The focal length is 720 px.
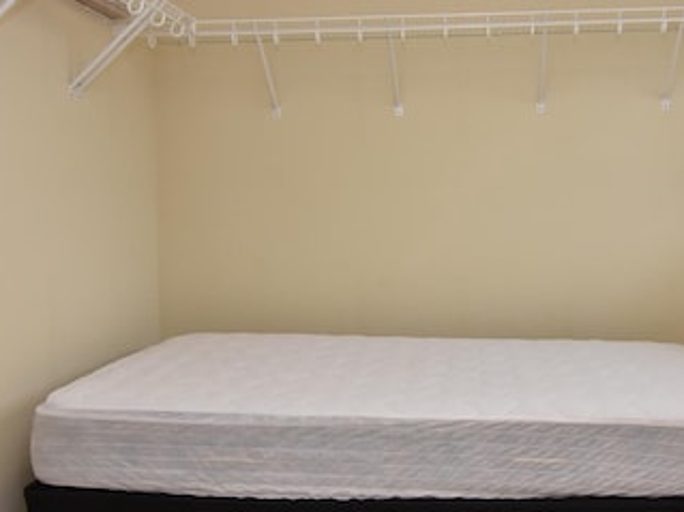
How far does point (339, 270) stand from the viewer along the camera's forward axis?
9.70 ft

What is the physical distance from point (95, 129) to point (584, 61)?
1.81 m

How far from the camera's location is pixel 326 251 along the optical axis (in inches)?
117

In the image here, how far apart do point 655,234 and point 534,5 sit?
3.33 ft

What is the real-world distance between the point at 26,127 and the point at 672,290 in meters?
2.30

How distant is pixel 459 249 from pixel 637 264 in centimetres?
70

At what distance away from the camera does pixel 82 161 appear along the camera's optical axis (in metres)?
2.52

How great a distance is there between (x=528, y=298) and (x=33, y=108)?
1831 mm

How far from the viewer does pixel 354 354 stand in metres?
2.41

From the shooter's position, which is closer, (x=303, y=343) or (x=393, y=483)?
(x=393, y=483)

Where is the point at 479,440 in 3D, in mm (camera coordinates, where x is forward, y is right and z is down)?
(1778, 342, 452)

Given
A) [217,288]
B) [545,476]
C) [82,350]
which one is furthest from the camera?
[217,288]

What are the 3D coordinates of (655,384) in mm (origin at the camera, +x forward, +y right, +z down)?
(1921, 863, 354)

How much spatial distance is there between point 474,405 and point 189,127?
5.88 feet

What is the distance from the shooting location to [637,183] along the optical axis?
2.69 metres

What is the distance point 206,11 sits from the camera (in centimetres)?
301

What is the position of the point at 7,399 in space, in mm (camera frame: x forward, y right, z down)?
(2155, -905, 389)

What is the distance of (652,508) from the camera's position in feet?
5.55

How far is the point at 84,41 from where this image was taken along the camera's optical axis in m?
2.51

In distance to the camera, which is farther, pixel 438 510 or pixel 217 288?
pixel 217 288

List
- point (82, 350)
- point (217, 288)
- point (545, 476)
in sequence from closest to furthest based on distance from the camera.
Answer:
point (545, 476)
point (82, 350)
point (217, 288)

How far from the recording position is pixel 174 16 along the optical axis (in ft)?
8.39

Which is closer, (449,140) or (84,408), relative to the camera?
(84,408)
